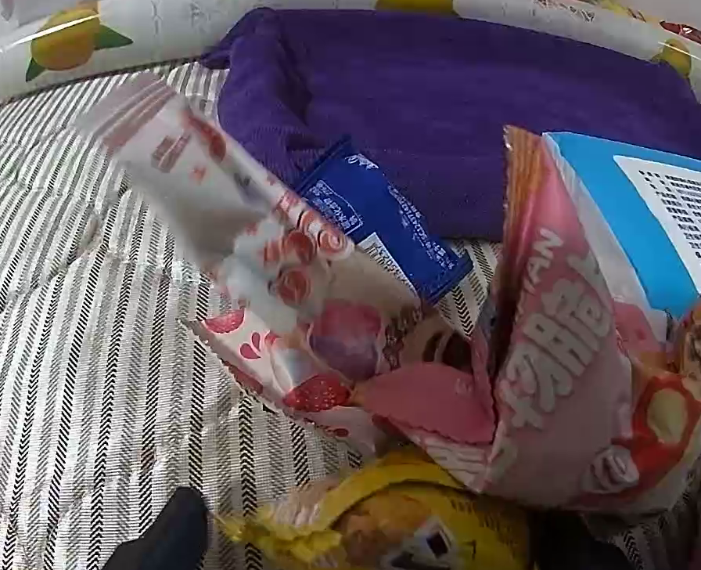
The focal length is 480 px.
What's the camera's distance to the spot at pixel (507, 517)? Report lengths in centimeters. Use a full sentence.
From the viewpoint of this photo, the spot at pixel (507, 517) is 7.3 cm away.
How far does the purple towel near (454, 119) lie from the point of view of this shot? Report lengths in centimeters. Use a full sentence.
Along the camera's viewing axis, the purple towel near (454, 119) is 26.3 cm out.
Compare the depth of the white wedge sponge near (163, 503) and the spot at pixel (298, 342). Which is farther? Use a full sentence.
I can't see the white wedge sponge here.
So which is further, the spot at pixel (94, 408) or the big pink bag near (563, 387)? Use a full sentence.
Depth comparison of the spot at pixel (94, 408) and the big pink bag near (563, 387): the farther is the spot at pixel (94, 408).
